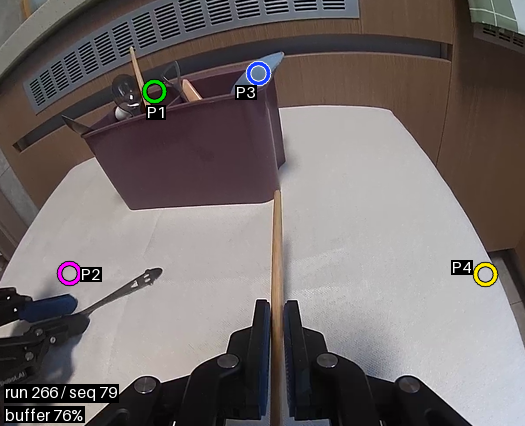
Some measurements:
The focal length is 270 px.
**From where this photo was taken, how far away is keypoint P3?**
Around 170 mm

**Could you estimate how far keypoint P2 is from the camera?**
Around 226 mm

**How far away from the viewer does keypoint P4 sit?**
Around 144 mm

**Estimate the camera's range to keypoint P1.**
Around 250 mm

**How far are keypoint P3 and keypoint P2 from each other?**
Around 263 mm

